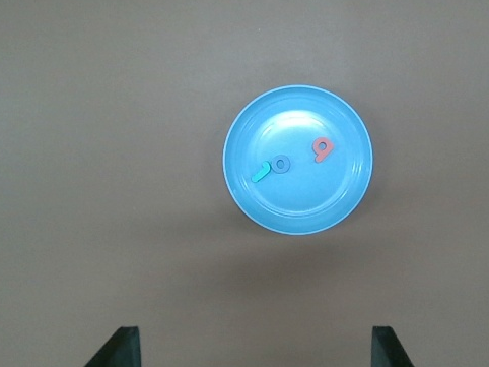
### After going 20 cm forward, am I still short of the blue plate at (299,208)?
Yep.

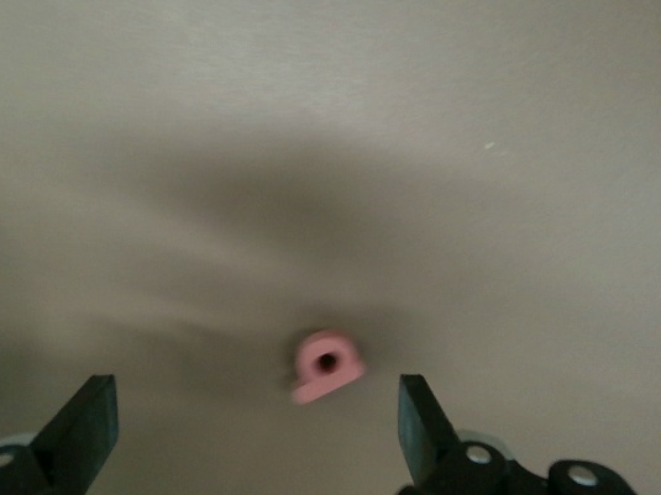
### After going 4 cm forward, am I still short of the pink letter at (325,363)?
Yep.

